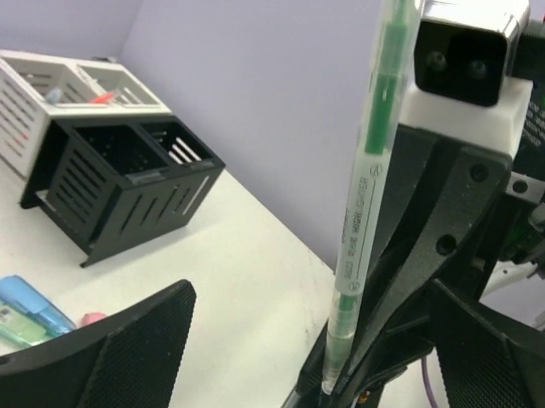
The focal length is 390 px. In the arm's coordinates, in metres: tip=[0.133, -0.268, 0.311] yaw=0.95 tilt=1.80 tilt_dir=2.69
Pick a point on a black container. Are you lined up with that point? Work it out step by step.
Black container: at (121, 186)
Spot straight below the gripper: below the picture
Offset right in the picture ≈ -0.126 m
Offset up in the picture ≈ 0.257 m
Picture right, in the arm's axes = (cos(yaw), sin(yaw)) = (cos(0.95), sin(0.95)) = (0.582, 0.813)
Picture up, in the arm's axes = (-sin(yaw), cos(yaw)) = (-0.813, 0.582)
Move = offset right × picture right + offset up × picture up = -0.126 × (0.582, 0.813) + 0.257 × (-0.813, 0.582) = (-0.282, 0.047) m
New position = tip + move = (0.133, -0.268) + (-0.282, 0.047) = (-0.149, -0.221) m
Distance to move = √((-0.282)² + 0.047²) = 0.286 m
Lined up (within 0.02 m)? 0.286 ≥ 0.02, so no
